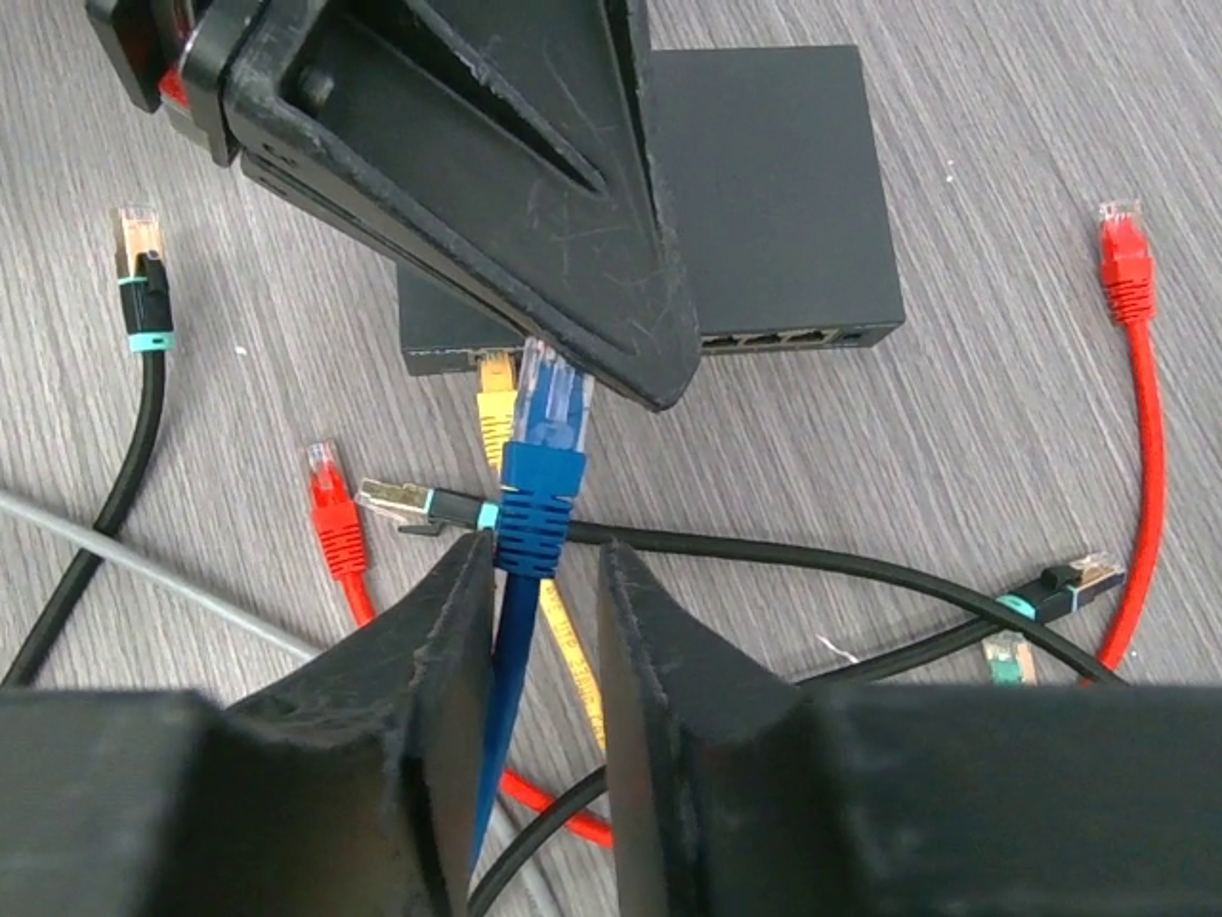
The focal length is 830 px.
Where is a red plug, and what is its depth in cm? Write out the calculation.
Pixel: (1123, 247)
Opposite edges: (1123, 203), (1129, 324)
Size in the image = sqrt((1129 - 1123)^2 + (324 - 203)^2) = 121 px
True size ≈ 4.3 cm
Depth = focal length * true size / size in the image = 830 * 4.3 / 121 = 29.5 cm
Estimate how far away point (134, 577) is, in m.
0.255
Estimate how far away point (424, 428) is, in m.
0.269
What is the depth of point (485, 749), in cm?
13.2
